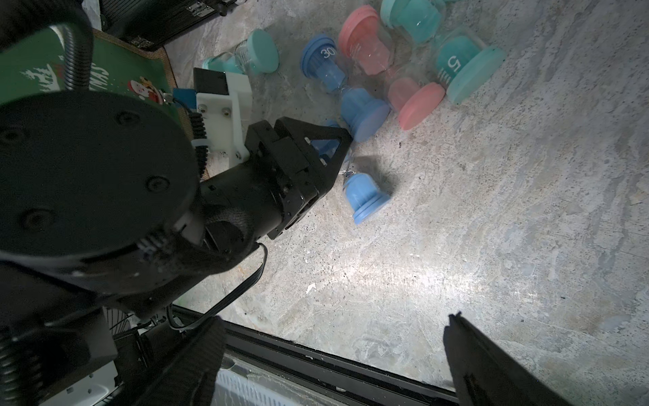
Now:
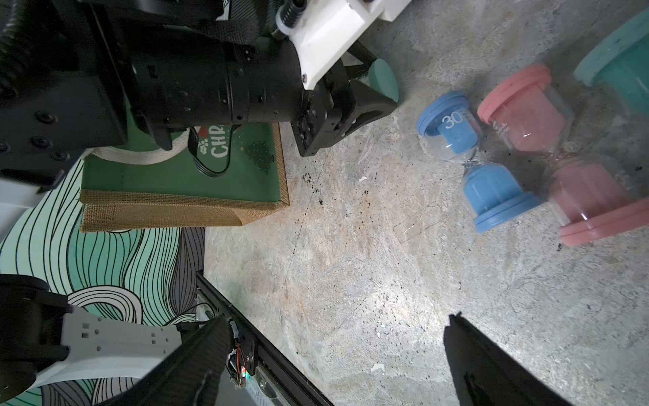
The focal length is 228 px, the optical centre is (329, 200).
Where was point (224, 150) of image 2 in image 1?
hidden
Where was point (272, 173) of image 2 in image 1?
hidden
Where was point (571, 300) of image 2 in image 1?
[417, 176]
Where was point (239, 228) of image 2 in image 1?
hidden
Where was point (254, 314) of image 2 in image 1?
[197, 301]
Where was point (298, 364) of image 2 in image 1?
[248, 323]
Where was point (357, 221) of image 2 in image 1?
hidden
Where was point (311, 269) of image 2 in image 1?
hidden
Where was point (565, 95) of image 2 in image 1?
[392, 32]
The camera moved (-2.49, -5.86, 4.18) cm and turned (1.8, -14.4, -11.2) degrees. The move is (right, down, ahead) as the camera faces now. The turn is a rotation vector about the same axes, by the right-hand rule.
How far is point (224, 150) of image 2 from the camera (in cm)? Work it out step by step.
In image 1: hidden, so can't triangulate
Estimated depth ≈ 33.9 cm
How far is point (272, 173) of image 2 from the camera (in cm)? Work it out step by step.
In image 1: hidden, so can't triangulate
Estimated depth ≈ 39.5 cm
